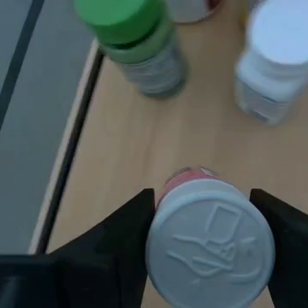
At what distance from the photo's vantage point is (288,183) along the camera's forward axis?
189 millimetres

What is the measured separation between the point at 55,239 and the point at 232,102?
18.2 cm

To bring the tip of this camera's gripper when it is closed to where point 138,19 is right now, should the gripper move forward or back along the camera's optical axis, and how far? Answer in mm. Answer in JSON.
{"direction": "forward", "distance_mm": 34}

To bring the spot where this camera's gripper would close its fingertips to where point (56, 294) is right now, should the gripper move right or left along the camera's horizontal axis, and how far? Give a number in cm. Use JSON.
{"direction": "left", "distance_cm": 3.3}

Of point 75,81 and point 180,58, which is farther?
point 75,81

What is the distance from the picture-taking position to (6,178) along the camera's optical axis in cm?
127.1

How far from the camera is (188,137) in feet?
0.711

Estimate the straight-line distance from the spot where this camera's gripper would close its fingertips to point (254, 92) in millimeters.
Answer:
82

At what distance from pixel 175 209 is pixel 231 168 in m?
0.134

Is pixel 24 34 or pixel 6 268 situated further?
pixel 24 34

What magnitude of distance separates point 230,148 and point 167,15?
102 mm

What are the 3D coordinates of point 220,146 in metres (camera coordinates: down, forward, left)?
(-0.006, 0.208, -0.051)

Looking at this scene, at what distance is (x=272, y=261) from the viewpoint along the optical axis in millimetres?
76

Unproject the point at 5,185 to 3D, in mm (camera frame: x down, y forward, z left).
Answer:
(136, 1265, 641)

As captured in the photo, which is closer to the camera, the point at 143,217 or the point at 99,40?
the point at 143,217

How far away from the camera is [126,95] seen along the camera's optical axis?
23.9 centimetres

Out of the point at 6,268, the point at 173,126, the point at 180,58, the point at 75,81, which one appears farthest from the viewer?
the point at 75,81

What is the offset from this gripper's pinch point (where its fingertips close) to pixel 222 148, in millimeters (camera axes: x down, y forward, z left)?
(-24, 99, -32)

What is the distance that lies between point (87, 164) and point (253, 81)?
0.151 m

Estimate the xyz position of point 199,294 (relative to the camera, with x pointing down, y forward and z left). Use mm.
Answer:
(41, 79, -13)

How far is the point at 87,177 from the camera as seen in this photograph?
0.237 metres

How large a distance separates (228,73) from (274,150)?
0.070 m

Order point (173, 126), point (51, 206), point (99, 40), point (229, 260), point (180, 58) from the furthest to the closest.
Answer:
1. point (51, 206)
2. point (173, 126)
3. point (180, 58)
4. point (99, 40)
5. point (229, 260)

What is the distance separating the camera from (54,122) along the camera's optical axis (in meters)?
1.261

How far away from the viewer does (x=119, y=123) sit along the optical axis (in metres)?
0.236

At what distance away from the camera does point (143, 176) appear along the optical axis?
22.2cm

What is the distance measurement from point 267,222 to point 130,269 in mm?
45
